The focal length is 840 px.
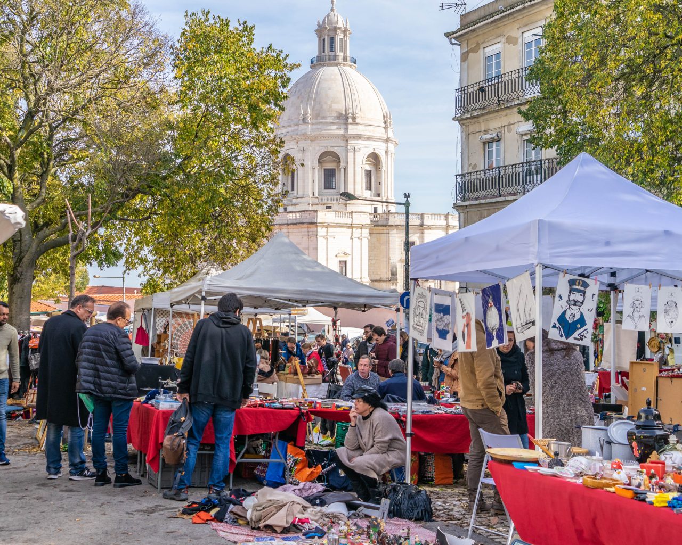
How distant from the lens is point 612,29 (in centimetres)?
1511

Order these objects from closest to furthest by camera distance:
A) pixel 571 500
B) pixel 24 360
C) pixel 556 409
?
pixel 571 500 → pixel 556 409 → pixel 24 360

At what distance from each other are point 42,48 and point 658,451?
1634cm

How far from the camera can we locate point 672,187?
1545cm

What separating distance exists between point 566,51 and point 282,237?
276 inches

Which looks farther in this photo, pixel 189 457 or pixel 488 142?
pixel 488 142

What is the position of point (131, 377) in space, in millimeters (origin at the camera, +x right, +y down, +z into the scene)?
(-2084, 1043, 8414)

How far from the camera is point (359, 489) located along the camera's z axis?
794 cm

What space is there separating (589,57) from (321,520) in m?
11.2

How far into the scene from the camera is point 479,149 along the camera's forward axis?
30328 millimetres

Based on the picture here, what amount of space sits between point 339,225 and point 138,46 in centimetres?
5660

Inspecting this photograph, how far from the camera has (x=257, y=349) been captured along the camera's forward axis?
1673cm

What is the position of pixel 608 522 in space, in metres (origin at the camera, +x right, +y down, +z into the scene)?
(1.44, 1.35, 4.55)

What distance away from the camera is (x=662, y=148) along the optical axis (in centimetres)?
1480

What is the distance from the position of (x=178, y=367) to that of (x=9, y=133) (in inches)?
327

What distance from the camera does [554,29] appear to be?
17.0m

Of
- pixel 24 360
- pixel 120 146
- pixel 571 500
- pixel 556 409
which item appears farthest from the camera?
pixel 120 146

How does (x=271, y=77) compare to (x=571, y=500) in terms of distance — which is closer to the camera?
(x=571, y=500)

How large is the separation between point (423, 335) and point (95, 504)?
135 inches

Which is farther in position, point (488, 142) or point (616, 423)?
point (488, 142)

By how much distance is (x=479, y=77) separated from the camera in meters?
30.5

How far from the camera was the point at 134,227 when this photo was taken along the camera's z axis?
74.6ft

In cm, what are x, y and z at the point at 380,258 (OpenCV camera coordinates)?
(364, -126, 7850)
